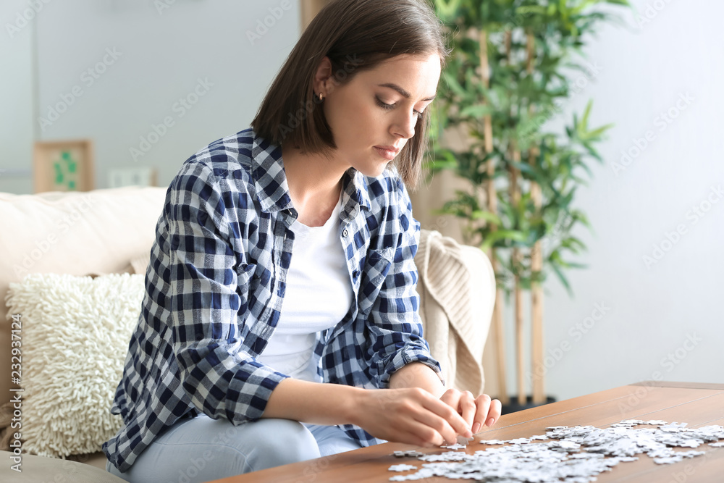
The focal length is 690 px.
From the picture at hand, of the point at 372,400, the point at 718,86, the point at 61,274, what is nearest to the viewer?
the point at 372,400

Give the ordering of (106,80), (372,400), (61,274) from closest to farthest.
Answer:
1. (372,400)
2. (61,274)
3. (106,80)

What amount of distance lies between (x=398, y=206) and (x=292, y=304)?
0.34 m

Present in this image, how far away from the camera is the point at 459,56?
2.70m

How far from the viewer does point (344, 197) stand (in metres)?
1.34

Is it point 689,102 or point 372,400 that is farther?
point 689,102

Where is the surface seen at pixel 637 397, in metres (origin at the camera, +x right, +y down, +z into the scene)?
(0.49, 0.28, 1.23)

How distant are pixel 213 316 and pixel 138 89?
10.2 feet

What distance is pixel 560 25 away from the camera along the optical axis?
100.0 inches

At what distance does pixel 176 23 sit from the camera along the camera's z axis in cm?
382

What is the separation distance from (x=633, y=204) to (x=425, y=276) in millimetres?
1404

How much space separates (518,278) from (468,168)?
480mm

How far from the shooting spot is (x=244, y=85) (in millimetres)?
3822

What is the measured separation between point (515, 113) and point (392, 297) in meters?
1.63

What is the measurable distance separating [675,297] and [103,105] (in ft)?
9.90

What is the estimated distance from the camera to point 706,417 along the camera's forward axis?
41.5 inches

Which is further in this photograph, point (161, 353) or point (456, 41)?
point (456, 41)

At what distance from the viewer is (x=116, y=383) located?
4.88 ft

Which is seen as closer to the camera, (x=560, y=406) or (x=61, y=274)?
(x=560, y=406)

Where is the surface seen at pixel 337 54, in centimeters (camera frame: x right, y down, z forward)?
(-4, -32, 119)

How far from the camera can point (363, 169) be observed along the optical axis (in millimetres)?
1221

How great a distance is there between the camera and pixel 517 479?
0.77m

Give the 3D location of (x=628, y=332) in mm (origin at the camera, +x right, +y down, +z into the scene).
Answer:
(1105, 376, 2861)
